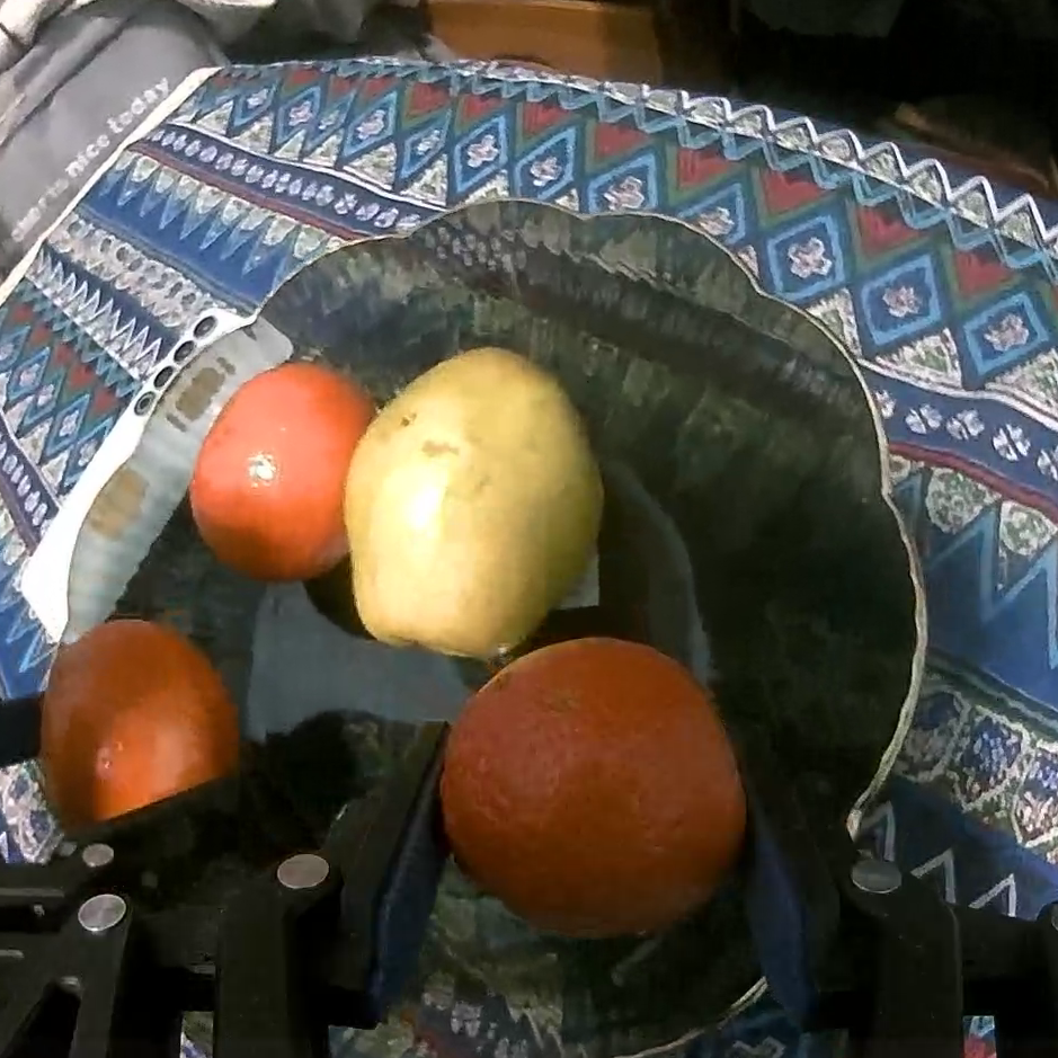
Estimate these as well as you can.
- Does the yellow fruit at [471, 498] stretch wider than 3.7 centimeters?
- Yes.
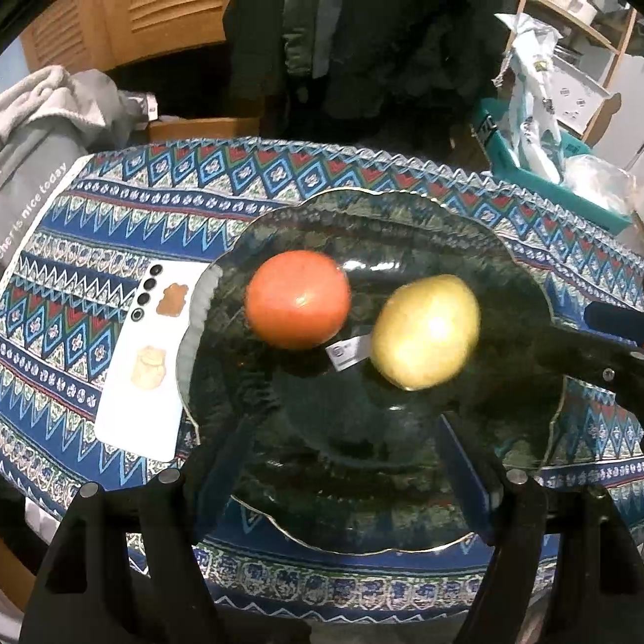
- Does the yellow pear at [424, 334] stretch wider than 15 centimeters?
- No.
